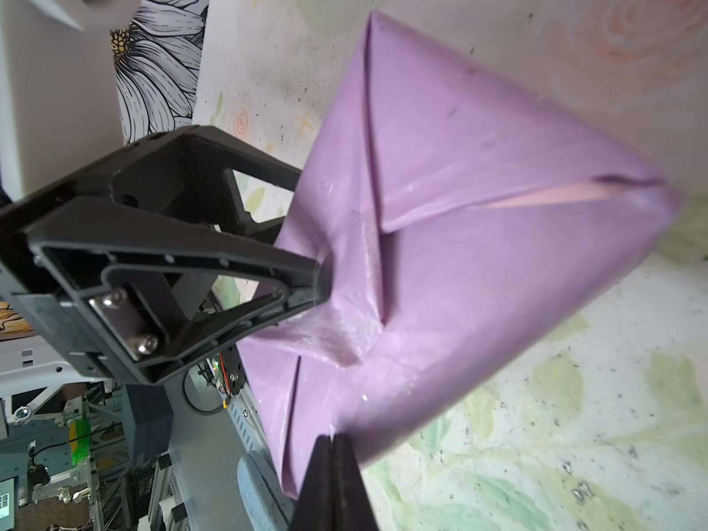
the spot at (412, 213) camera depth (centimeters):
7.3
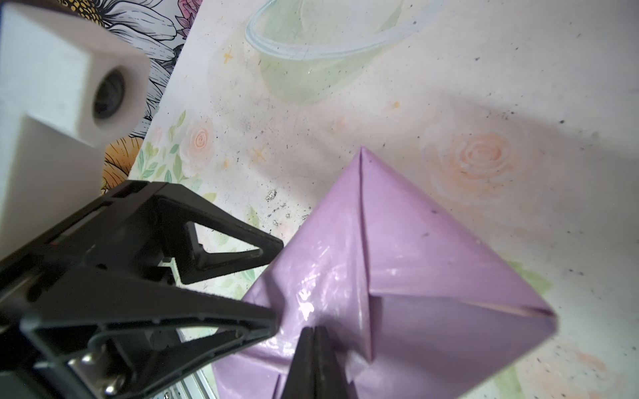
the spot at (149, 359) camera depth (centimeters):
10.4
